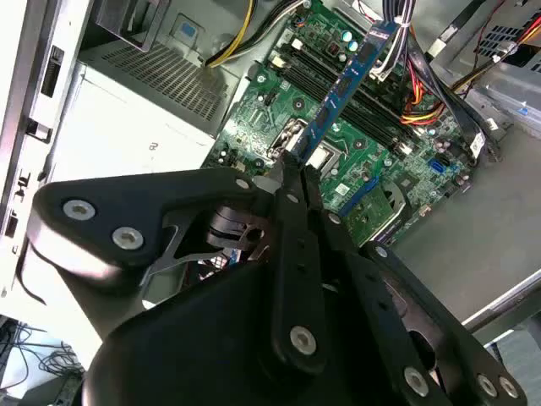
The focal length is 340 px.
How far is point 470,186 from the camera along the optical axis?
342 millimetres

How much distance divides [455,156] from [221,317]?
0.341 metres

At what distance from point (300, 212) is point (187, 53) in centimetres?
24.3

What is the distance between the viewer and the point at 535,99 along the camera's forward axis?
0.675 feet

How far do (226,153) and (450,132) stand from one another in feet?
0.744

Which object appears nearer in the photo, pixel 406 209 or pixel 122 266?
pixel 122 266

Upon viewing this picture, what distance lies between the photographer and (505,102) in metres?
0.239

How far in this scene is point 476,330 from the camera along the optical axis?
0.830ft

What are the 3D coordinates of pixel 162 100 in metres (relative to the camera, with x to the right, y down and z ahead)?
(-0.061, -0.058, 0.192)

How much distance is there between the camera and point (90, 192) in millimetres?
78

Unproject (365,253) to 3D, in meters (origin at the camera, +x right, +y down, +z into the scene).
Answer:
(0.034, 0.018, 0.118)

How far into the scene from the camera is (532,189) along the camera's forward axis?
288 millimetres

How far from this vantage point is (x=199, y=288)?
0.073 m

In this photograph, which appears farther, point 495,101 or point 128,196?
point 495,101

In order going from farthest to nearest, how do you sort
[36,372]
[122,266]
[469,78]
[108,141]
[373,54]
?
[36,372]
[469,78]
[108,141]
[373,54]
[122,266]

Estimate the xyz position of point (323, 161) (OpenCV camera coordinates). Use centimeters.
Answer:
(5.6, -4.1, 34.8)

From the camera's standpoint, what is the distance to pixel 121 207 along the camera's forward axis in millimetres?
78

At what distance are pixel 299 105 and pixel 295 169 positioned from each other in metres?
0.183

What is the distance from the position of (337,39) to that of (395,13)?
68 millimetres

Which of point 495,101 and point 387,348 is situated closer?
point 387,348

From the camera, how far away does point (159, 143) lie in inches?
7.66

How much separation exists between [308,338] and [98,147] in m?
0.181

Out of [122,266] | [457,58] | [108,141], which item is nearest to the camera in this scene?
[122,266]
